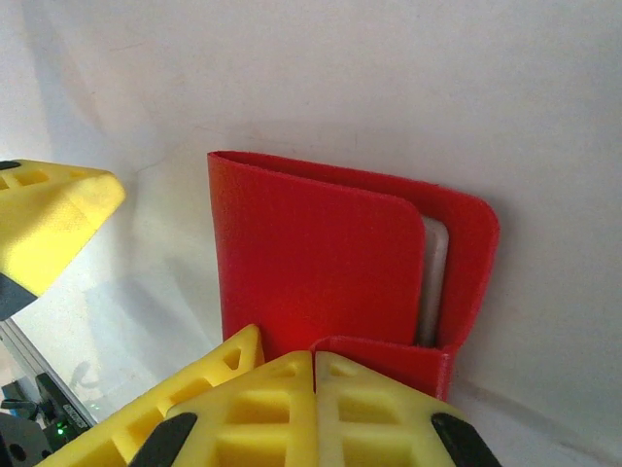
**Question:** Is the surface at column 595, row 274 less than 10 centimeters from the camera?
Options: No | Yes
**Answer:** Yes

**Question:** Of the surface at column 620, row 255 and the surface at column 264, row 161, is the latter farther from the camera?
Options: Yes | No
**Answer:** Yes

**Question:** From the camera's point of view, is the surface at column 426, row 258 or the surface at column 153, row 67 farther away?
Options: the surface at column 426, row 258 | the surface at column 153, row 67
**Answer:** the surface at column 153, row 67

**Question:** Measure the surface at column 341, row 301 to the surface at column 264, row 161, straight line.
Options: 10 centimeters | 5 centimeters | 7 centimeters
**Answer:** 5 centimeters

